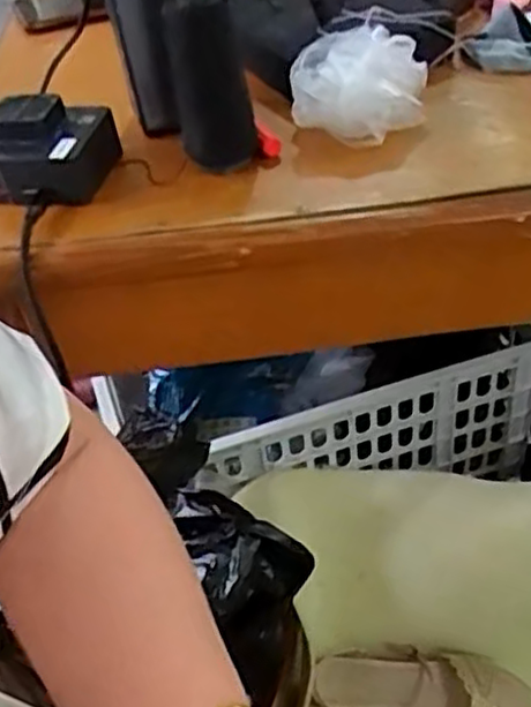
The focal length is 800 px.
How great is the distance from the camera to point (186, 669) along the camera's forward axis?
0.309 m

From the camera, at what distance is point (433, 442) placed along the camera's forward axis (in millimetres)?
917

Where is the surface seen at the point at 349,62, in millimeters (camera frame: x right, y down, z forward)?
(60, -199, 580)

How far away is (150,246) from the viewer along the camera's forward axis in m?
0.536

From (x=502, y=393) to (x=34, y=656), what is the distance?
0.687 m

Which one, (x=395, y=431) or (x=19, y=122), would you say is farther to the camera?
(x=395, y=431)

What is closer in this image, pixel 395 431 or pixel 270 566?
pixel 270 566

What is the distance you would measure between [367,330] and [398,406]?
11.96 inches

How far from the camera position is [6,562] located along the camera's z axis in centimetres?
34.4

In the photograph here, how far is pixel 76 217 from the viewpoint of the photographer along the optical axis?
54.9 centimetres

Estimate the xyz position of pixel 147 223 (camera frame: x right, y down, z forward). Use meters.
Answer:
(-0.074, -0.082, 0.546)

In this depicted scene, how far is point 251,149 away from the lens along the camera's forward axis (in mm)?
585

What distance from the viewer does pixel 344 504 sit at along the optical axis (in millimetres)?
882

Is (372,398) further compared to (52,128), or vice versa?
(372,398)

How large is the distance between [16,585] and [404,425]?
60.5cm

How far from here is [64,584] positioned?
32.7 centimetres

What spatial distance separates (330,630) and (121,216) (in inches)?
20.82

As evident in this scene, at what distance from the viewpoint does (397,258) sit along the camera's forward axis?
0.531 metres

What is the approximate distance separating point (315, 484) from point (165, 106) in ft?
1.452

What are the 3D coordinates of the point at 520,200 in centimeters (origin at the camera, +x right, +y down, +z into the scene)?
(16.4, -9.8, 51.3)

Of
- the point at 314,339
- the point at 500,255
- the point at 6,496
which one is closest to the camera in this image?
the point at 6,496

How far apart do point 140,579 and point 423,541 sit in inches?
23.36

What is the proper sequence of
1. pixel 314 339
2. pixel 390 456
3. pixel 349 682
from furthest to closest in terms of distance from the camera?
pixel 390 456, pixel 349 682, pixel 314 339
